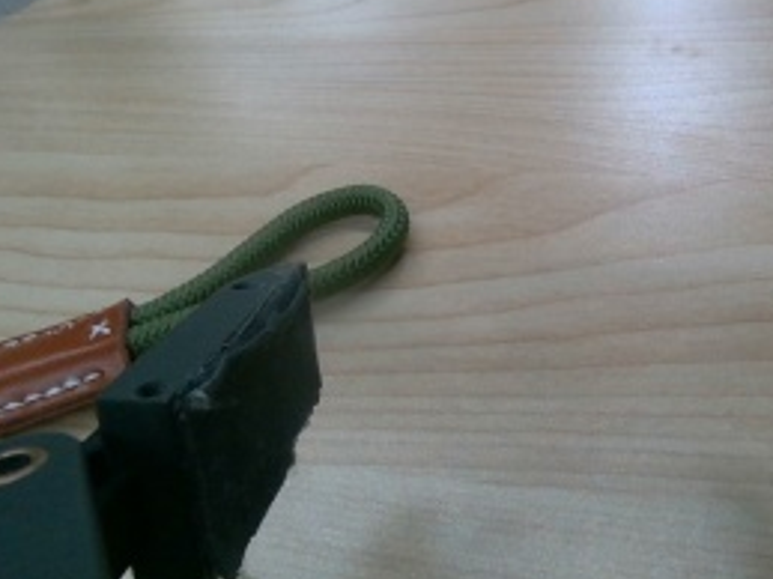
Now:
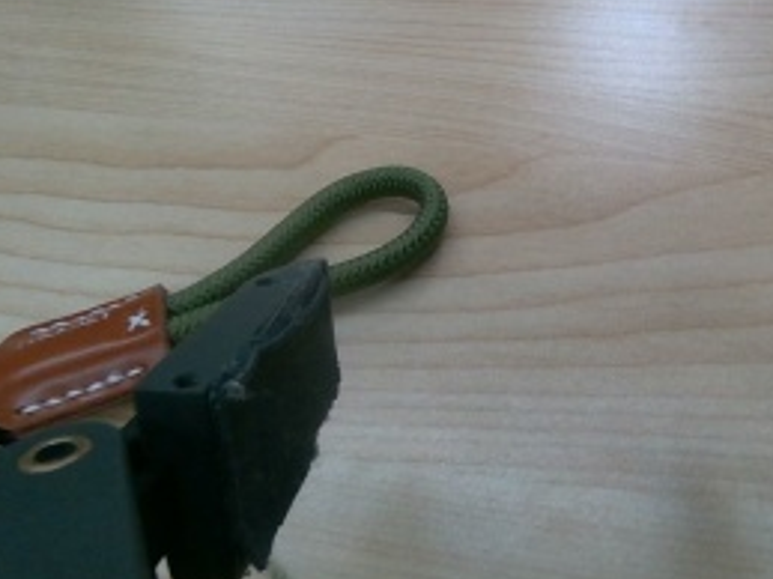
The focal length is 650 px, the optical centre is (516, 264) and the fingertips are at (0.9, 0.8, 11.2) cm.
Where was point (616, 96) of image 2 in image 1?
[583, 118]
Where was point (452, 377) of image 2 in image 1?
[403, 382]
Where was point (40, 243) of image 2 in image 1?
[28, 269]
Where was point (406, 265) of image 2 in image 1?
[365, 278]
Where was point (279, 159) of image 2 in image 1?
[257, 187]
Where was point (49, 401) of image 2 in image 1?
[9, 405]
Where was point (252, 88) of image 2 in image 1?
[238, 126]
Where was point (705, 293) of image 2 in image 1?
[665, 296]
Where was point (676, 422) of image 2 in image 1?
[634, 422]
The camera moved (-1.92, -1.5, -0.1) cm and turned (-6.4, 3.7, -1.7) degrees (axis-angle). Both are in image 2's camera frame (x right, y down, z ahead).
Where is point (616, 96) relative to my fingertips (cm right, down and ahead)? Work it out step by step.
Match in image 1: (583, 118)
Lens distortion: small
Corrected for the turn = (583, 118) rotated by (6.4, -3.7, 1.7) degrees = (548, 42)
Shift in x = 548 - 616 = -68 px
Pixels from centre = 548 - 516 = 32 px
Depth = (focal length * move right - pixels from centre * move ahead) / shift = (650 * (-1.92) - 32 * (-0.1)) / (-68) = (-1248 - (-3.2)) / (-68) = -1244.8 / (-68) = 18.3 cm
Right of the camera = (x - centre x) * depth / focal length = (616 - 516) * 18.3 / 650 = 2.8 cm
Down from the camera = (y - centre y) * depth / focal length = (96 - 264) * 18.3 / 650 = -4.7 cm
Offset = (right, down, depth) - fingertips = (2.8, -4.7, 18.3) - (0.9, 0.8, 11.2) = (1.9, -5.5, 7.1) cm
Between the fingers? no
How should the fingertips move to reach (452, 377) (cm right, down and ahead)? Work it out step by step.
Match in image 1: (403, 382)
Lens distortion: small
Corrected for the turn = (403, 382) rotated by (6.4, -3.7, 1.7) degrees = (359, 305)
Shift in x = 359 - 452 = -93 px
Pixels from centre = 359 - 516 = -157 px
Depth = (focal length * move right - pixels from centre * move ahead) / shift = (650 * (-1.92) - (-157) * (-0.1)) / (-93) = (-1248 - 15.7) / (-93) = -1263.7 / (-93) = 13.6 cm
Right of the camera = (x - centre x) * depth / focal length = (452 - 516) * 13.6 / 650 = -1.3 cm
Down from the camera = (y - centre y) * depth / focal length = (377 - 264) * 13.6 / 650 = 2.4 cm
Offset = (right, down, depth) - fingertips = (-1.3, 2.4, 13.6) - (0.9, 0.8, 11.2) = (-2.2, 1.6, 2.4) cm
Between the fingers? no
